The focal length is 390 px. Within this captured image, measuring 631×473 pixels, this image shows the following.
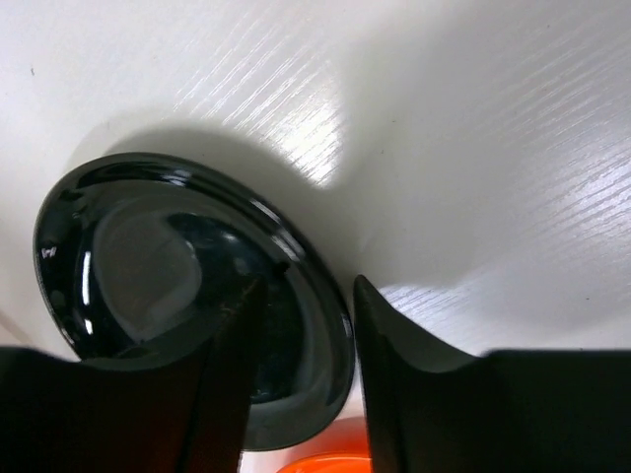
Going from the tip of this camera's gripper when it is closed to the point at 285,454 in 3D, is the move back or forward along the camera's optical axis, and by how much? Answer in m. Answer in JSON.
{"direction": "forward", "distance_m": 0.056}

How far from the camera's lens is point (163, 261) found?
0.154 meters

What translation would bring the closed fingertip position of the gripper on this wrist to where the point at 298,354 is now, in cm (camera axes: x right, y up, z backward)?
(-0.5, -2.9, -0.6)

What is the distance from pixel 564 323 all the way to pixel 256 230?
111 mm

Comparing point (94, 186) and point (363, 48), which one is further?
point (94, 186)

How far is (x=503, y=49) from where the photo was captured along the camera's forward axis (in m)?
0.104

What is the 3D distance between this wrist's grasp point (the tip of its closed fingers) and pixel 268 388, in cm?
5.4

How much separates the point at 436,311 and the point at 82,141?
15.6cm

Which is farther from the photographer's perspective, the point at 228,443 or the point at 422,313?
the point at 422,313

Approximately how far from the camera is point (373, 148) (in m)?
0.125

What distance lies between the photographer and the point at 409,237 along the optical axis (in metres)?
0.135

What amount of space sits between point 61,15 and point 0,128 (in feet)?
0.213

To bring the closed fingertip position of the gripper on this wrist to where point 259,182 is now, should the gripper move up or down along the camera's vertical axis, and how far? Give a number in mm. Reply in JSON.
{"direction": "up", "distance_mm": 38}

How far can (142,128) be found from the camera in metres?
0.146

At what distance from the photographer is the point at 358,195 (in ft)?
0.438

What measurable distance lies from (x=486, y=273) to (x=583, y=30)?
0.075m

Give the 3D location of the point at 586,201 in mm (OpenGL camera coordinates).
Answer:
(78, 10, -114)

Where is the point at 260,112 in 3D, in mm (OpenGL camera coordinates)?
(-21, 41, -130)

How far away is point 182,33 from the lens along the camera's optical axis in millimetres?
126

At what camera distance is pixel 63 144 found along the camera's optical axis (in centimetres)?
16.0

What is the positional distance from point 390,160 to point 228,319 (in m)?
0.070

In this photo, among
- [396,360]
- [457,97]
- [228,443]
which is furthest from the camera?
[457,97]

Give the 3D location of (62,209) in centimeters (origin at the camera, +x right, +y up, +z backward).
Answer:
(-10.2, 1.0, -14.9)

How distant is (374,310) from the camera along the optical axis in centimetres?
10.5

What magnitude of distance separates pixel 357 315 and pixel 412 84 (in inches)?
2.86

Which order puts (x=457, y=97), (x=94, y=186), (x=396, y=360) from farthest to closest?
(x=94, y=186) > (x=457, y=97) > (x=396, y=360)

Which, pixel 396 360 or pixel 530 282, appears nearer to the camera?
pixel 396 360
